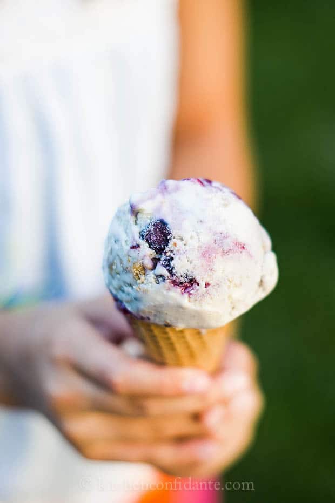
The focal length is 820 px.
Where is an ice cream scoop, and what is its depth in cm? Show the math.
Pixel: (188, 256)
Opposite edges: (105, 249), (275, 262)
Span in pixels = √((275 − 105)² + (262 − 249)²) = 170 px
True span ≈ 6.4 cm
Depth = focal length × true span / span in pixels = 820 × 6.4 / 170 = 30.9 cm
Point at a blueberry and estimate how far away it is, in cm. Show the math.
Pixel: (156, 235)
Opposite edges: (154, 220), (159, 252)
Span in pixels = √((159 − 154)² + (252 − 220)²) = 32 px
True span ≈ 1.2 cm
Depth = focal length × true span / span in pixels = 820 × 1.2 / 32 = 30.8 cm
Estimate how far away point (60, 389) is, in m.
0.398
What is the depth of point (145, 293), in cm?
30.9
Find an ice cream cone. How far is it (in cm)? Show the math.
Pixel: (182, 344)
Opposite edges: (135, 332), (222, 352)
Span in pixels = √((222 − 135)² + (352 − 332)²) = 89 px
True span ≈ 4.0 cm
Depth = focal length × true span / span in pixels = 820 × 4.0 / 89 = 36.9 cm
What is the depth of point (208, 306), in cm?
31.2
